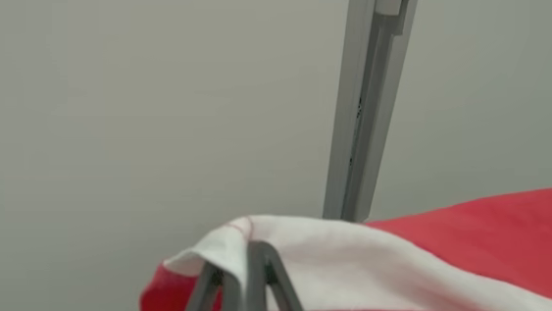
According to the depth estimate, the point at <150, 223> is 44 cm from the camera.
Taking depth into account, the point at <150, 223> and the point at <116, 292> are 9 cm apart.
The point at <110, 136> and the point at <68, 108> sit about 4 cm from each other.
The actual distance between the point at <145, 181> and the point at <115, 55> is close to 11 cm.
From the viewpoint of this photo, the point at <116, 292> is 47 cm away.
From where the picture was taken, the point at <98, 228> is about 43 cm away.
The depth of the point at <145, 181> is 42 cm.
